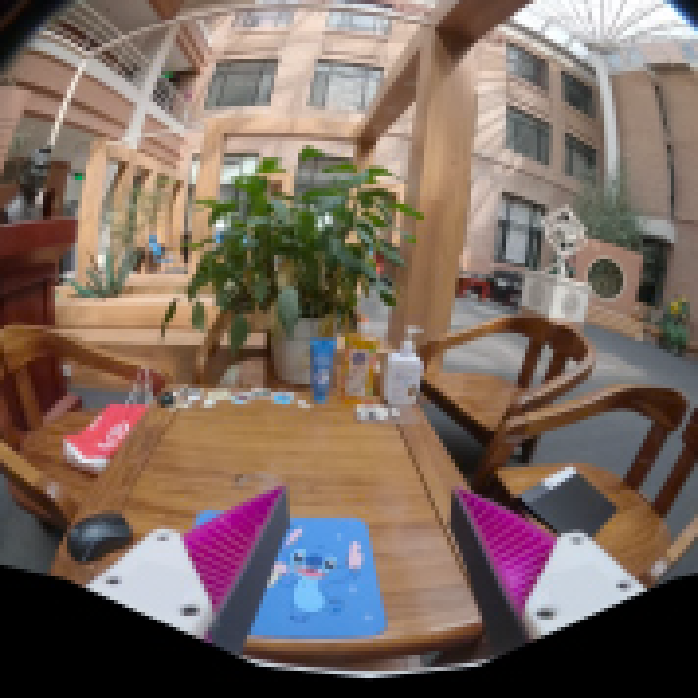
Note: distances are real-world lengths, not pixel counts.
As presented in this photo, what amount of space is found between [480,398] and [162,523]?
1268 millimetres

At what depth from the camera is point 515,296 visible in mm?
6425

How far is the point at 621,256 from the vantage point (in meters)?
5.879

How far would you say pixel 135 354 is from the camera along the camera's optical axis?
178.8 cm

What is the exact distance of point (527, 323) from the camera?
1.533 metres

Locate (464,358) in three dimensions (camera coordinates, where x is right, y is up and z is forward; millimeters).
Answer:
(1138, -88, 3257)

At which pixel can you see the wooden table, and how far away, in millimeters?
(303,460), 612 millimeters

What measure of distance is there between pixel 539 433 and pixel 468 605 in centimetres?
69.5

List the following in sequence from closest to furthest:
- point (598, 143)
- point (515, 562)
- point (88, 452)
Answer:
point (515, 562) → point (88, 452) → point (598, 143)

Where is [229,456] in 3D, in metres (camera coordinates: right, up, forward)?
(-0.227, -0.198, 0.594)

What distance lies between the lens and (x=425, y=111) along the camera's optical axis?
159.8 cm

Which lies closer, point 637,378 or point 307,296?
point 307,296

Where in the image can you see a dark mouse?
[96,535]

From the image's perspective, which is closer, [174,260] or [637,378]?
[637,378]

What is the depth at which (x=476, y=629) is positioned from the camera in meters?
0.290

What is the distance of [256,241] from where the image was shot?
1.125 meters

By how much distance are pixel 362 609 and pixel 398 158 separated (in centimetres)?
692.4

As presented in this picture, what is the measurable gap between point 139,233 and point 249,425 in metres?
6.478

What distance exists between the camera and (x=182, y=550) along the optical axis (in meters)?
0.087
